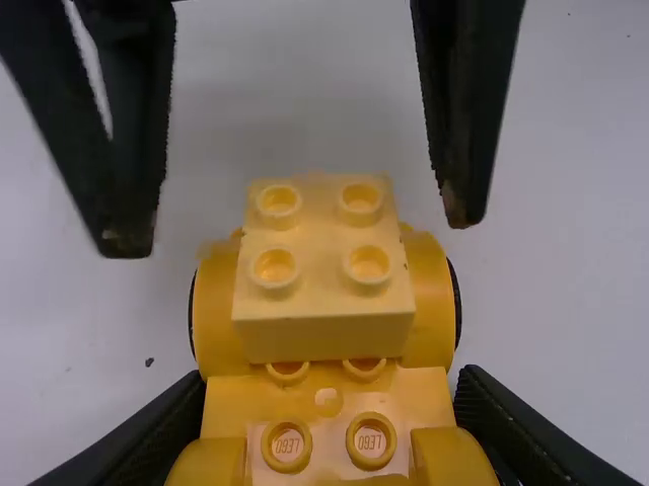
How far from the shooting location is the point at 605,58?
7.39 inches

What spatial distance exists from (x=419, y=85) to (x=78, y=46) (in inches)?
5.57

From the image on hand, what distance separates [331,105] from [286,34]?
0.200ft

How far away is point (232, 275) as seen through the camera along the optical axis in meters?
0.085

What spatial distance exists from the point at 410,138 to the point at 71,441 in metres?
0.144

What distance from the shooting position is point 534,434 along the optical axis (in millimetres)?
64

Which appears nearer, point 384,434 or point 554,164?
point 384,434

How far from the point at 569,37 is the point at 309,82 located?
5.31 inches

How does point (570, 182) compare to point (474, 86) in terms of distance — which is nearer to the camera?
point (474, 86)

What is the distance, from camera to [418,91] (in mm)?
173

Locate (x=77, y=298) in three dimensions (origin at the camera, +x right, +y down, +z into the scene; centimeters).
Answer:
(-7.7, 1.5, 11.8)

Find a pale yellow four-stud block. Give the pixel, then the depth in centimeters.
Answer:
(326, 263), 7.6 centimeters

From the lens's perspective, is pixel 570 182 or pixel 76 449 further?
pixel 570 182

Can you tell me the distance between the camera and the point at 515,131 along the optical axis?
15.9 cm

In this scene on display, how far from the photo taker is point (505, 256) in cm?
12.6

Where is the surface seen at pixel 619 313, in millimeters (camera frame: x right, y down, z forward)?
(84, 20, 115)

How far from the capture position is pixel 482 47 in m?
0.061

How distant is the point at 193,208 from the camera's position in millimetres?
136
